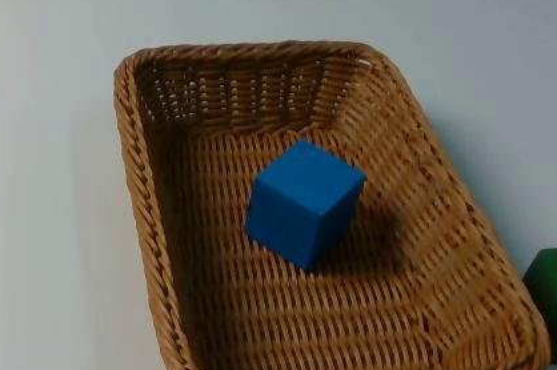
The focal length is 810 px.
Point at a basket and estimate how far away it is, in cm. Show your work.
Pixel: (143, 196)
Edges: (142, 256), (469, 195)
Size in the image = √((469 − 142)² + (256 − 195)²) = 333 px
Actual size ≈ 19.7 cm
Distance from the camera = focal length × actual size ÷ size in the image = 810 × 19.7 ÷ 333 = 47.9 cm
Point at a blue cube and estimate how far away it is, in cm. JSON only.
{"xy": [305, 204], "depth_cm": 47.9}
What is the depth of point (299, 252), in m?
0.505
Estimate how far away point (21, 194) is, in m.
0.561
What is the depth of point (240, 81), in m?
0.588
